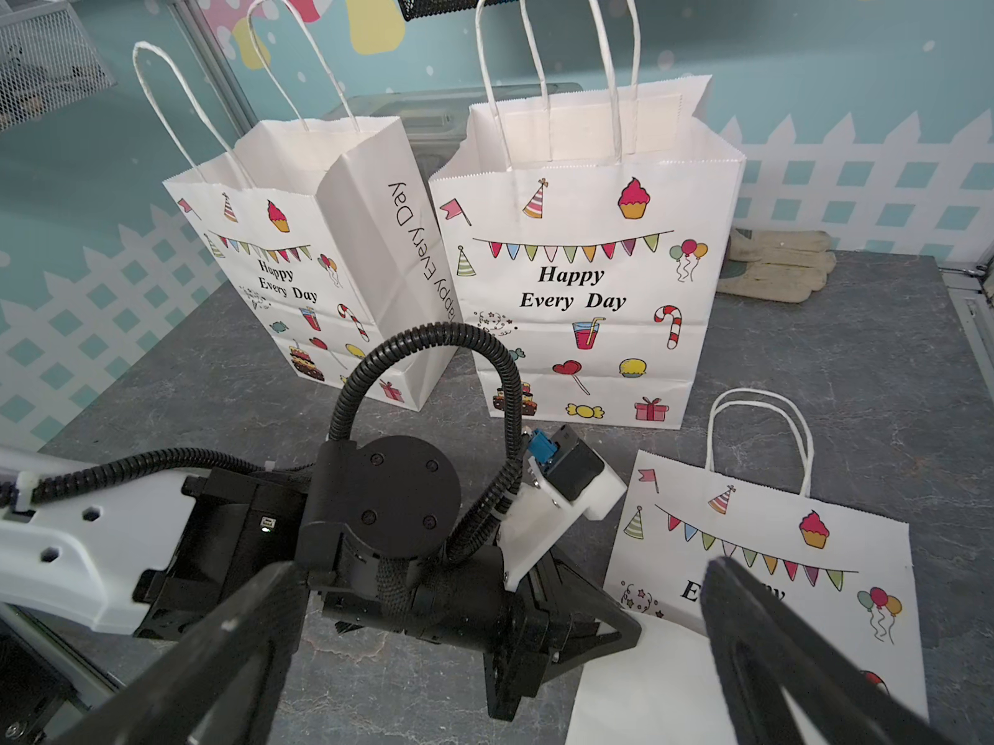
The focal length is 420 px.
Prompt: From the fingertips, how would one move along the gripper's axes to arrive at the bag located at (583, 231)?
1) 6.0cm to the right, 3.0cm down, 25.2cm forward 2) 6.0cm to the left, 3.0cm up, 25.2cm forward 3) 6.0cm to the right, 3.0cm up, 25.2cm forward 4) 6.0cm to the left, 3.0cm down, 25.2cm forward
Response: 3

